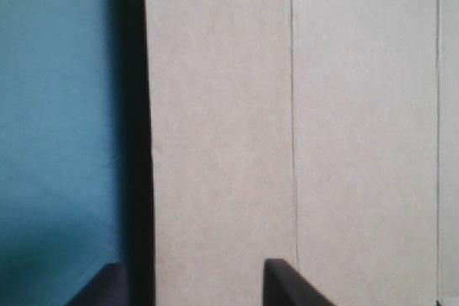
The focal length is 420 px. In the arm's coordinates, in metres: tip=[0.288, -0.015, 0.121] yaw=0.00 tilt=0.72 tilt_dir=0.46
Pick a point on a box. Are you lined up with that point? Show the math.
Box: pixel (220, 169)
Where the gripper would land if lowered vertically: (123, 262)
Gap right in the picture ≈ 0.046 m
Gap up in the picture ≈ 0.032 m
Picture right, in the arm's axes = (cos(yaw), sin(yaw)) = (cos(0.00), sin(0.00)) = (1.000, 0.000)
Picture up, in the arm's axes = (-sin(yaw), cos(yaw)) = (0.000, 1.000)
Move = gap right × picture right + gap up × picture up = 0.046 × (1.000, 0.000) + 0.032 × (0.000, 1.000) = (0.046, 0.032) m
Target = tip + move = (0.288, -0.015) + (0.046, 0.032) = (0.334, 0.017) m
Distance to move = √(0.046² + 0.032²) = 0.056 m
Lined up (within 0.02 m)? 0.056 ≥ 0.02, so no
